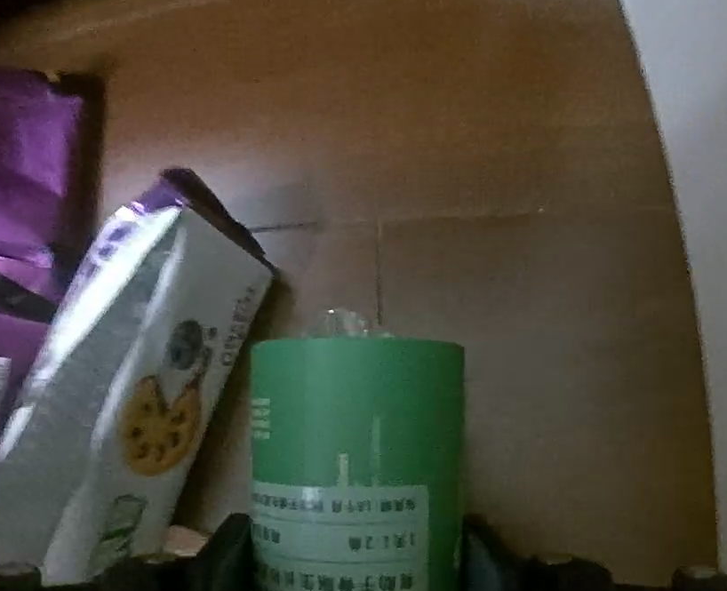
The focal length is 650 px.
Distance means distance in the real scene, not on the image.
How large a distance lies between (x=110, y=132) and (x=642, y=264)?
24.5 cm

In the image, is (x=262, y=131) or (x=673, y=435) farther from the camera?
(x=262, y=131)

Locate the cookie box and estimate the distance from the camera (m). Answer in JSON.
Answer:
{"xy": [125, 393], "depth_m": 0.205}

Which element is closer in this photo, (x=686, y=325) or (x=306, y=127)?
(x=686, y=325)

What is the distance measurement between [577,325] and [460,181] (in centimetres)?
7.4

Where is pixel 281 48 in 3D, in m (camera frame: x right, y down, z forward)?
(-0.038, -0.118, 0.298)

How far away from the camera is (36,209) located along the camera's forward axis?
26.5 cm

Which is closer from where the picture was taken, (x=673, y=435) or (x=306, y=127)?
(x=673, y=435)

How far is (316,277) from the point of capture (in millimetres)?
261

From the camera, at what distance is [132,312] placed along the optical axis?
20.6 centimetres

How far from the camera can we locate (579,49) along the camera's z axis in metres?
0.275

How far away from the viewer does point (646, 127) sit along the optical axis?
0.260 m

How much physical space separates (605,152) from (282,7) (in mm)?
169

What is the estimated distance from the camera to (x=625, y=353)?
0.233 meters

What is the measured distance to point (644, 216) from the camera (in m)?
0.248

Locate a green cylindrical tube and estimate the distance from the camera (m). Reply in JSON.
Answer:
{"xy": [356, 481], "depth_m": 0.110}

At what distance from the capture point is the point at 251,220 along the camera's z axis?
0.272 metres

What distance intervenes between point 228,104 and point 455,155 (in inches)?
4.18

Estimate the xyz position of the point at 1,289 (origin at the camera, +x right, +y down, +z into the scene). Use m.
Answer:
(-0.147, -0.006, 0.242)
